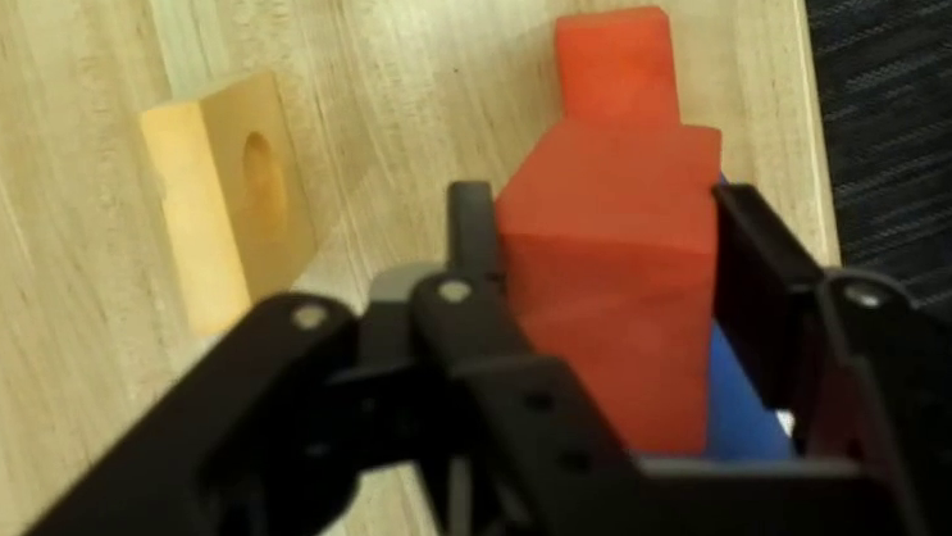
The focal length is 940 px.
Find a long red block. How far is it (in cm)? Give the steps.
Pixel: (618, 66)
Edge pixels: (559, 76), (673, 63)
Apparent size = sqrt((673 - 559)^2 + (76 - 63)^2) = 115 px
True size: about 3.7 cm
Depth = focal length * true size / apparent size = 940 * 3.7 / 115 = 30.2 cm
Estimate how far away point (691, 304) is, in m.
0.147
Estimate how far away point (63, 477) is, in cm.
41.0
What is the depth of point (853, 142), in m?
1.309
